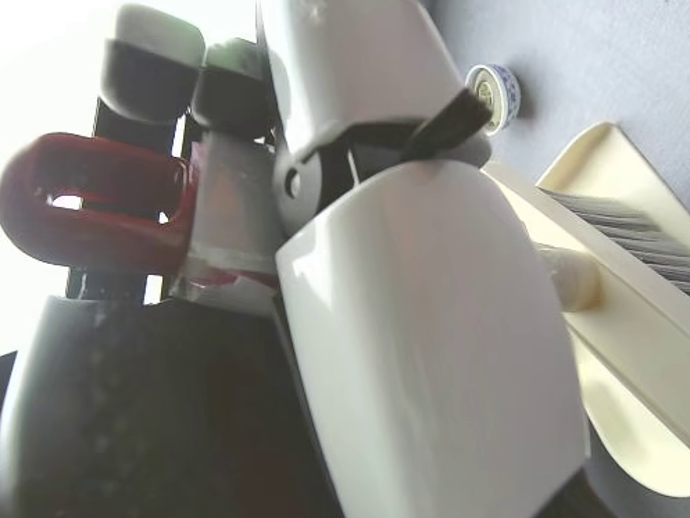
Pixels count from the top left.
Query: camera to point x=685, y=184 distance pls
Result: 16.3 cm
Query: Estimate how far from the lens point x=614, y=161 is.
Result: 19.0 cm
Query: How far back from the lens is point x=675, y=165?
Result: 16.5 cm
